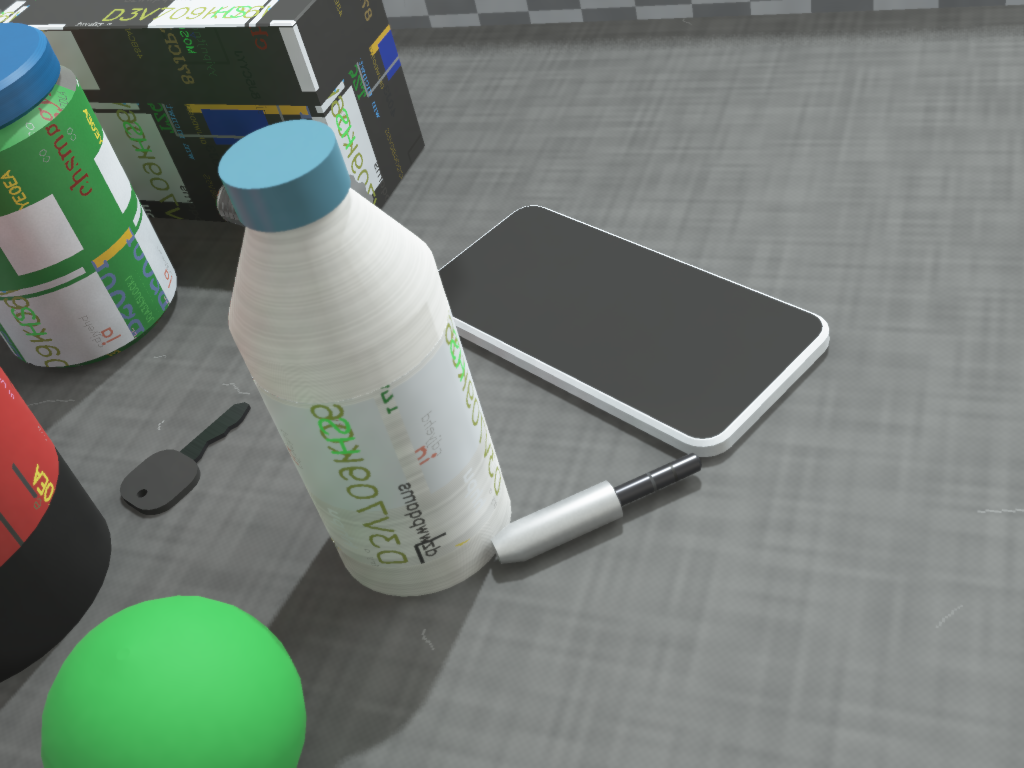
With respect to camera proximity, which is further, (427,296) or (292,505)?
(292,505)

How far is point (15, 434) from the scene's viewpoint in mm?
356

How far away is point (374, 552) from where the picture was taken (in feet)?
1.152

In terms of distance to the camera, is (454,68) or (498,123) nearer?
(498,123)

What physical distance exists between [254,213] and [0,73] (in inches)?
7.49

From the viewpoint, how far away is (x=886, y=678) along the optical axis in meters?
0.312

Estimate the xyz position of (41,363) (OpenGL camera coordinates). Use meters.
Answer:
(-0.194, 0.008, -0.481)

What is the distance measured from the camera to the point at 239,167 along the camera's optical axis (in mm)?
287

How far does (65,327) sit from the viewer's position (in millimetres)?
466

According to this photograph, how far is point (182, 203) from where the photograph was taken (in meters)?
0.546

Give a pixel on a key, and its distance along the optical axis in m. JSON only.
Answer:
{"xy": [175, 468], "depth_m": 0.425}

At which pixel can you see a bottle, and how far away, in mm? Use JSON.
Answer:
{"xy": [360, 366], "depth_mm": 300}

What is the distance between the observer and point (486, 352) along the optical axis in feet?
1.446

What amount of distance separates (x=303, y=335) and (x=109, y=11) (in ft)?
0.900

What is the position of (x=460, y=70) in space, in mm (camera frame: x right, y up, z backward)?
(-27, 163, -606)

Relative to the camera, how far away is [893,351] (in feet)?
1.305

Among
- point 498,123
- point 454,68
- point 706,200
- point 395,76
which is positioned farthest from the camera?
point 454,68

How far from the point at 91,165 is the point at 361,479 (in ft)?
0.659

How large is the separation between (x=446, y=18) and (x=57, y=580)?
528mm
